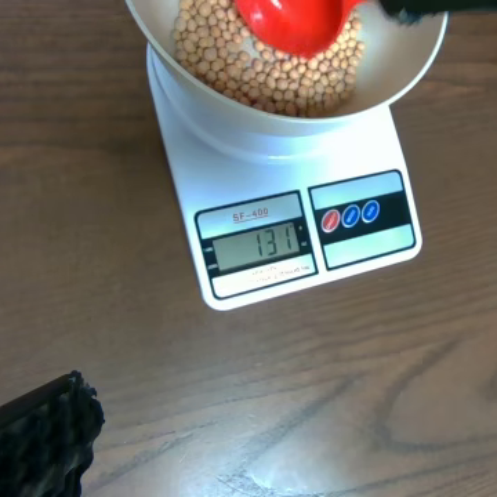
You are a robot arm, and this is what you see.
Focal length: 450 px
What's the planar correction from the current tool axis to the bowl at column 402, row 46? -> To line the gripper up with the bowl at column 402, row 46 in its own frame, it should move 4.9 cm to the right and 6.4 cm up.
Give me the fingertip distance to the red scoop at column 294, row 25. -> The red scoop at column 294, row 25 is 20.9 cm away.
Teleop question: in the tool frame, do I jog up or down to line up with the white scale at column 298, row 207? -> For pointing at the white scale at column 298, row 207, the required vertical shift in the tool frame is down.
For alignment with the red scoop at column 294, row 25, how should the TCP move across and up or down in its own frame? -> Aligning the claw with the red scoop at column 294, row 25 in the gripper's frame takes 1.1 cm to the left and 7.5 cm up.
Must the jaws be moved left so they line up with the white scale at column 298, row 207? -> Yes.
